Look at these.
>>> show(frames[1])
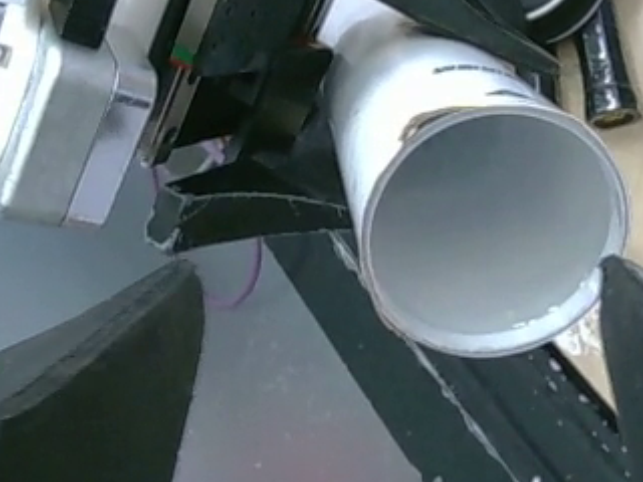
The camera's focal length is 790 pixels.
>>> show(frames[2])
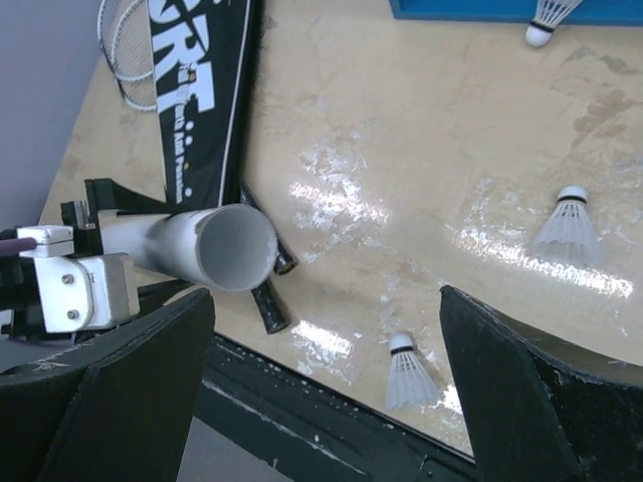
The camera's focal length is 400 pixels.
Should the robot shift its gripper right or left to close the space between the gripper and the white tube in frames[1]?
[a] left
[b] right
b

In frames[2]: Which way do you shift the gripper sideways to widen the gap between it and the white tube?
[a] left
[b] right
b

